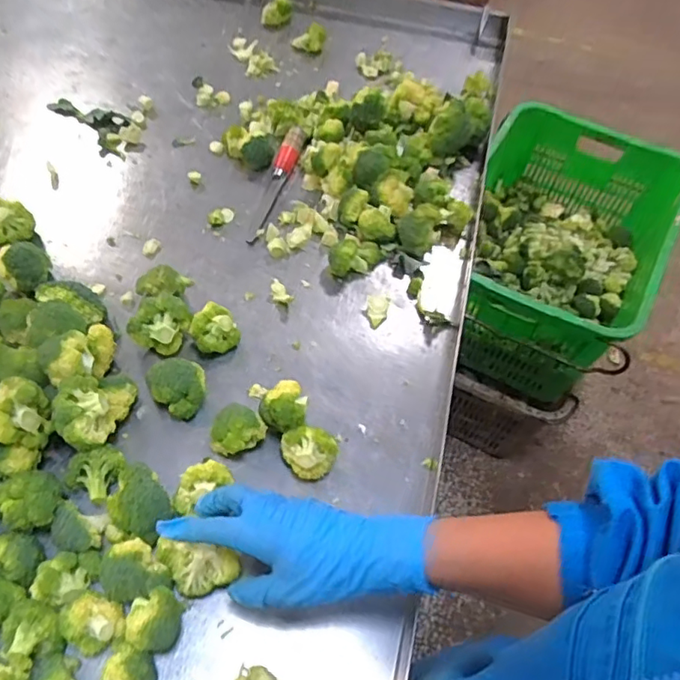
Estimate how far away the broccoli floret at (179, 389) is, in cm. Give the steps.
Edge pixels: (178, 357), (178, 420)
Real span ~ 6.2 cm
Span in the image = 420 - 357 = 63 px
Focal length ~ 570 px
Depth = focal length * real span / span in the image = 570 * 6.2 / 63 = 56.1 cm
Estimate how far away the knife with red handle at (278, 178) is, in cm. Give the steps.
Edge pixels: (299, 126), (254, 243)
Real span ~ 15.9 cm
Span in the image = sqrt((299 - 254)**2 + (243 - 126)**2) = 125 px
Depth = focal length * real span / span in the image = 570 * 15.9 / 125 = 72.5 cm
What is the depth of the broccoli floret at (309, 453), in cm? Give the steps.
Edge pixels: (280, 452), (339, 452)
Real span ~ 5.5 cm
Span in the image = 339 - 280 = 59 px
Depth = focal length * real span / span in the image = 570 * 5.5 / 59 = 53.1 cm
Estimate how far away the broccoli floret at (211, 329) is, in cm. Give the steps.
Edge pixels: (212, 301), (212, 357)
Real span ~ 5.8 cm
Span in the image = 357 - 301 = 56 px
Depth = focal length * real span / span in the image = 570 * 5.8 / 56 = 59.0 cm
